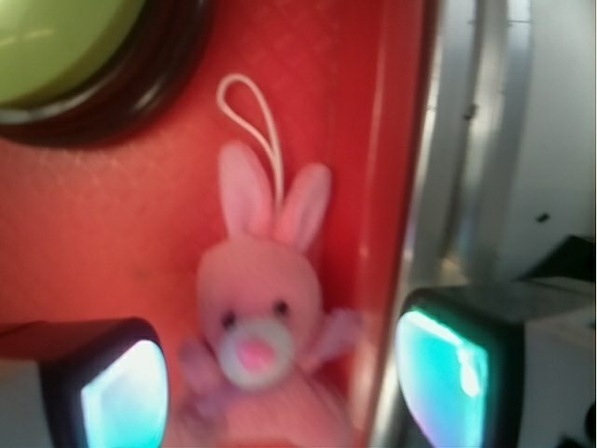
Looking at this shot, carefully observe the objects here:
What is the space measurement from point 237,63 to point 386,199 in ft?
0.201

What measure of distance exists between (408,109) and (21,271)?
139 mm

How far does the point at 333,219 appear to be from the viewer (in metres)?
0.098

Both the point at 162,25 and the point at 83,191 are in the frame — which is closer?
the point at 162,25

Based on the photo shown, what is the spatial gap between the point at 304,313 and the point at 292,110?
6.1 cm

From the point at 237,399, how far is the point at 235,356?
0.018m

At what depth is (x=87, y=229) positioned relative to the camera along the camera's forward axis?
102 millimetres

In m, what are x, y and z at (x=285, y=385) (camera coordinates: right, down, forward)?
(0.001, 0.042, 0.082)

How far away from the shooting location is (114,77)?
7.1cm

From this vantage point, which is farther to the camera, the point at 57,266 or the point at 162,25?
the point at 57,266

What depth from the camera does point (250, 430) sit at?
0.082m

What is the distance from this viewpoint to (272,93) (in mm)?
95

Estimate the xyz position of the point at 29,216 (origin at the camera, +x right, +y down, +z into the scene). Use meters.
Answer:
(-0.088, -0.004, 0.101)

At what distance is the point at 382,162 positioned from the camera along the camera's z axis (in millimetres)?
84

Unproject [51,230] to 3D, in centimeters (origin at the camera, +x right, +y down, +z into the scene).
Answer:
(-8.0, 0.1, 10.2)

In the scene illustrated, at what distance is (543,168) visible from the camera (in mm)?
97

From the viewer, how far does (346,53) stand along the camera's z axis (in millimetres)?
91

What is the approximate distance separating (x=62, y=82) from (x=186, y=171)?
0.136ft

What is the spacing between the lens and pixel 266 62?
9.3 centimetres

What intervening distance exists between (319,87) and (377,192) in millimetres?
39
